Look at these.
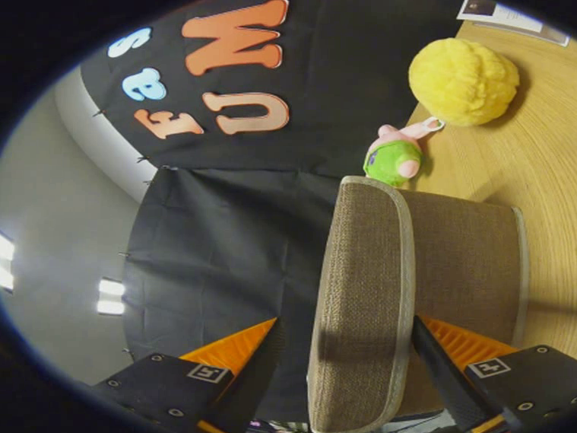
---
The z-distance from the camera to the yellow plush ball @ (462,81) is one hundred fifty-nine millimetres.
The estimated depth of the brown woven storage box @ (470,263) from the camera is one hundred forty-two millimetres.
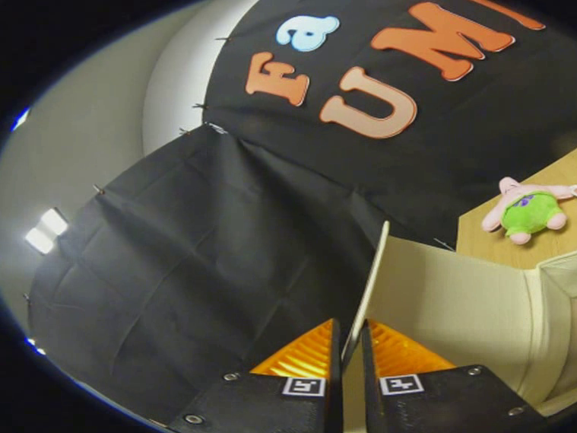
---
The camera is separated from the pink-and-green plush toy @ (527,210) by two hundred eighty-two millimetres.
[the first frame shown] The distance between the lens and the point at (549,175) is one hundred four millimetres.
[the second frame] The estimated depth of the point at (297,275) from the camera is seven hundred sixty-six millimetres.
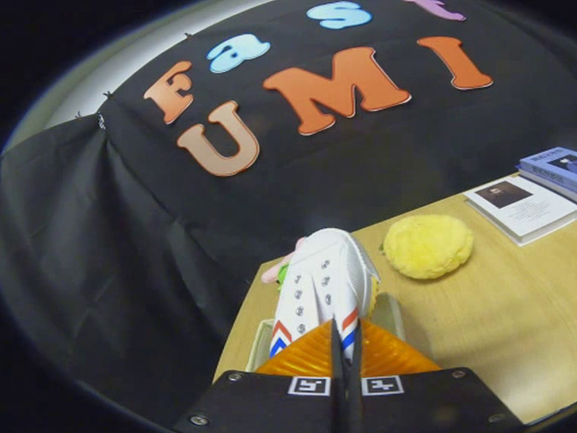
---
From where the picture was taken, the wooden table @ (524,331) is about one hundred seventy-five millimetres away.
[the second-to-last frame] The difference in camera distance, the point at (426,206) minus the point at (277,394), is seven hundred sixty-six millimetres.
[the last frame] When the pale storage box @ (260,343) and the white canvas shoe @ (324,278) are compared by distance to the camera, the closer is the white canvas shoe.
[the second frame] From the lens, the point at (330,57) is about six hundred twenty-five millimetres away.
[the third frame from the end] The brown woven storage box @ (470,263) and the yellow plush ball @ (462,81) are one hundred ninety-five millimetres apart.
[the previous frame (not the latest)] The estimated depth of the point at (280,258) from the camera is seven hundred seventy-three millimetres.
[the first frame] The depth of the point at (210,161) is one thousand one hundred forty millimetres.
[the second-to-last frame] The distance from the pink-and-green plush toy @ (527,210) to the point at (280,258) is six hundred seventy-four millimetres.
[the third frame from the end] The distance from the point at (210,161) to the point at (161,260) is five hundred sixty-one millimetres.
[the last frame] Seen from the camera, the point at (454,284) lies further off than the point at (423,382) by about two hundred seventy-seven millimetres.
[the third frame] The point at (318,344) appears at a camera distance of one hundred three millimetres.
